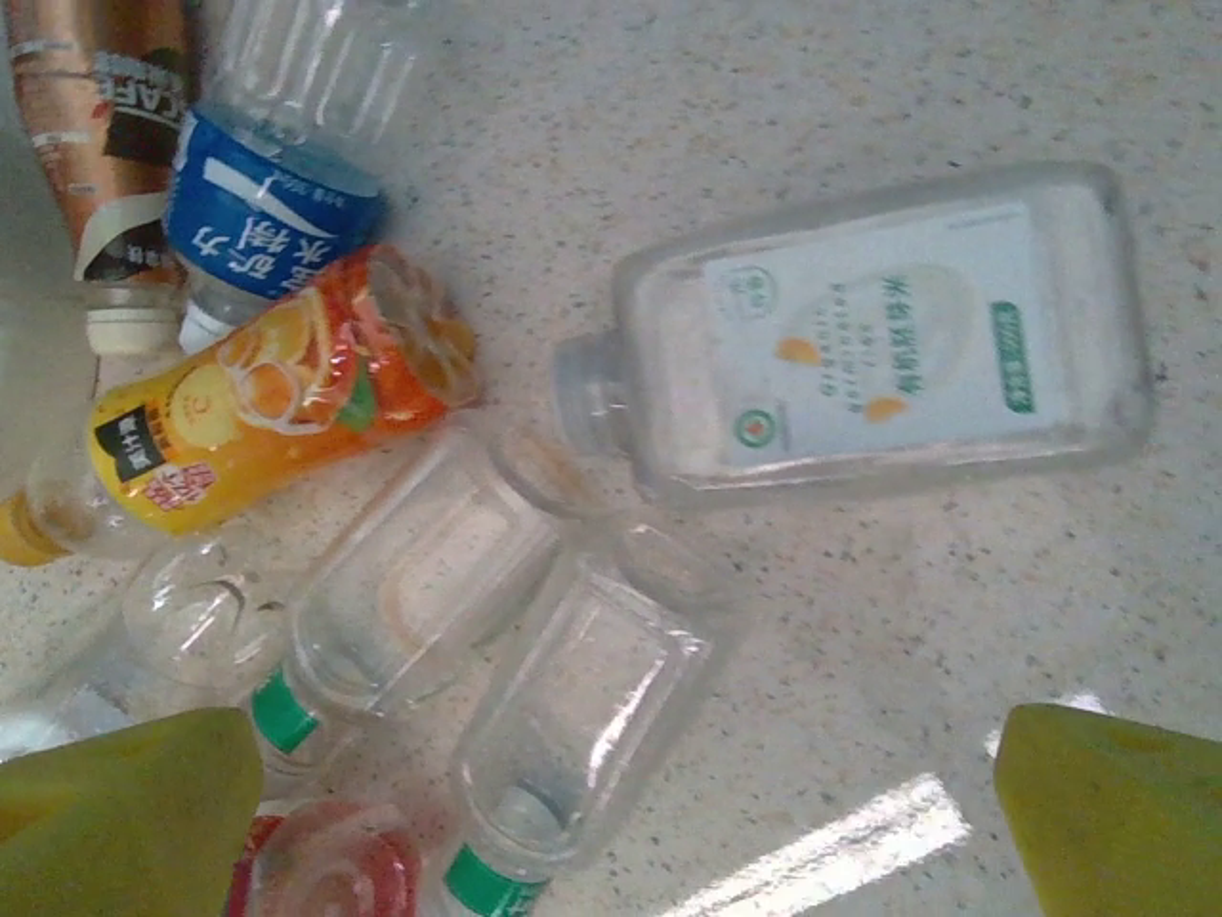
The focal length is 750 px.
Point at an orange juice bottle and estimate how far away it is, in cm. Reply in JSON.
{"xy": [358, 362], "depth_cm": 23.4}
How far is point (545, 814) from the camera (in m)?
0.219
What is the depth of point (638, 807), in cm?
27.1
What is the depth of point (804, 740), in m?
0.257
